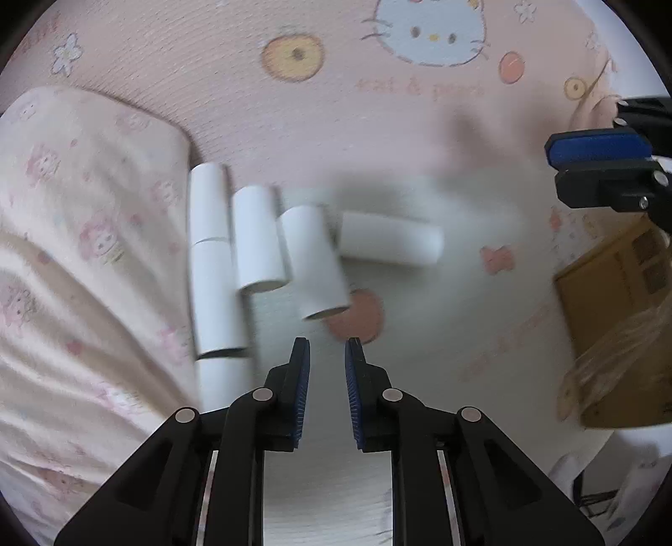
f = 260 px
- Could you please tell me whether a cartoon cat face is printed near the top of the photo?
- Yes, it is.
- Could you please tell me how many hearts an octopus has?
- Three hearts
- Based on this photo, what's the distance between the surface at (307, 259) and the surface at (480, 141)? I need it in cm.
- 33.9 centimeters
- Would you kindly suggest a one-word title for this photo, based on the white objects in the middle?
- Cylinders
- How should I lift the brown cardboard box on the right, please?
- Support it from underneath.
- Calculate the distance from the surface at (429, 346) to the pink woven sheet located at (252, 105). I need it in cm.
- 31.7 centimeters
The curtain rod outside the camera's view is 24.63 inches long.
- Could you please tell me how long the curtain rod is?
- The curtain rod is 24.63 inches long.
